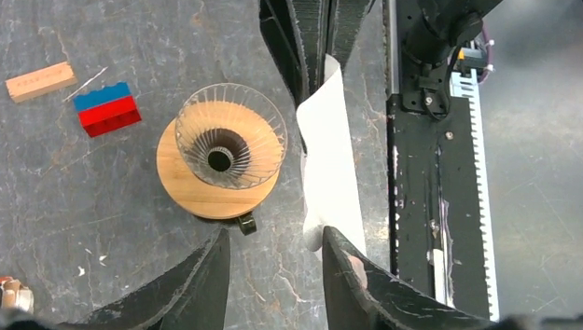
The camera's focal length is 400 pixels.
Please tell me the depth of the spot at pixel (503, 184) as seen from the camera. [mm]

539 mm

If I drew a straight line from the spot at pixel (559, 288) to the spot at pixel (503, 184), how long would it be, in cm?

14.4 cm

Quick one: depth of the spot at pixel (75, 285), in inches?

16.5 in

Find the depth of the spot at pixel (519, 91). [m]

0.596 m

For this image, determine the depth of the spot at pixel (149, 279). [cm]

43.3 cm

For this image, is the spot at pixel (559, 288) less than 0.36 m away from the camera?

no

